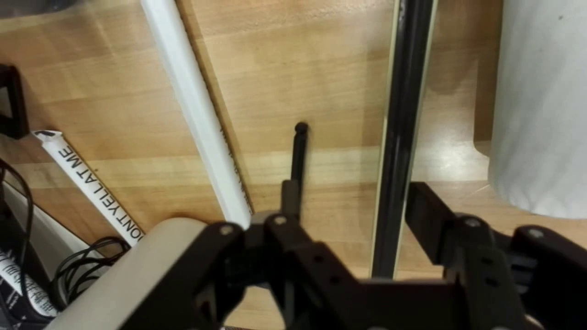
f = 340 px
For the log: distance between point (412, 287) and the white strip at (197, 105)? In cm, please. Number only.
17.2
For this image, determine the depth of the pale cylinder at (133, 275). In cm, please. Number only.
23.2
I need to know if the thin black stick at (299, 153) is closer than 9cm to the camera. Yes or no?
no
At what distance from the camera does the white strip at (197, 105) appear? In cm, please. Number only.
21.7
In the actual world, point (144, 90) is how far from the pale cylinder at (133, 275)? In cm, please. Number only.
12.9
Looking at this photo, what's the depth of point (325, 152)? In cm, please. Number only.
22.7
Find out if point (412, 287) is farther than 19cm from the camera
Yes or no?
no
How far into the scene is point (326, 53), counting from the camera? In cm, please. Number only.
19.4
